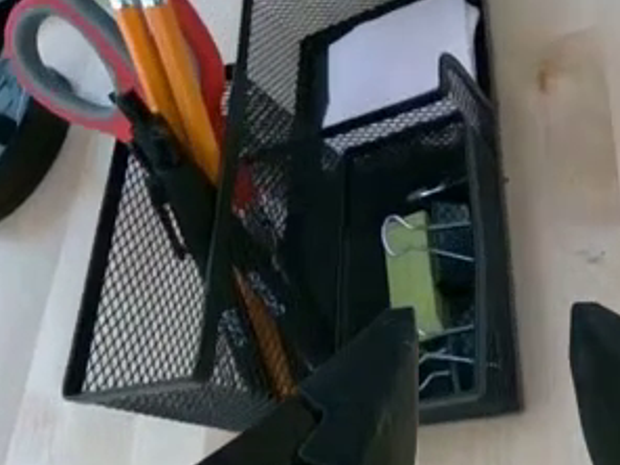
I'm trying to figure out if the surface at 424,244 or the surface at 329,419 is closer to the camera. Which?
surface at 329,419
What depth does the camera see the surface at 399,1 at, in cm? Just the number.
31.4
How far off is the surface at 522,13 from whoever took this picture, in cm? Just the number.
28.5
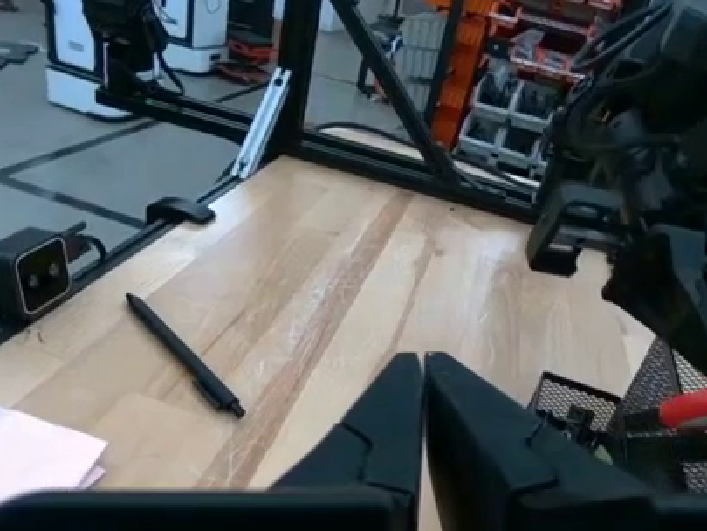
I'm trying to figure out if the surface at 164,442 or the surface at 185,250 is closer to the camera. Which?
surface at 164,442
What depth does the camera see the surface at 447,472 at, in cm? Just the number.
8.2
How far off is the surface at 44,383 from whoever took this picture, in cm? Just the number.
33.4
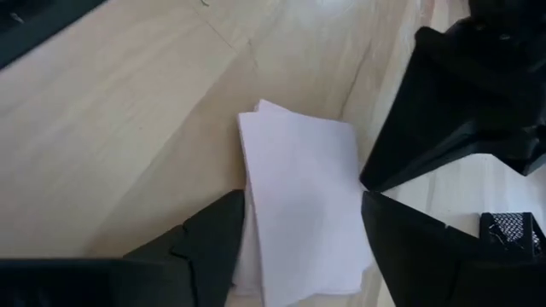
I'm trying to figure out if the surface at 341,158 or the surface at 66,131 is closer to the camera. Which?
surface at 66,131
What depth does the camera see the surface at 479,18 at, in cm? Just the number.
9.6
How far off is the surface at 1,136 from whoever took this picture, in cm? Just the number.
6.9
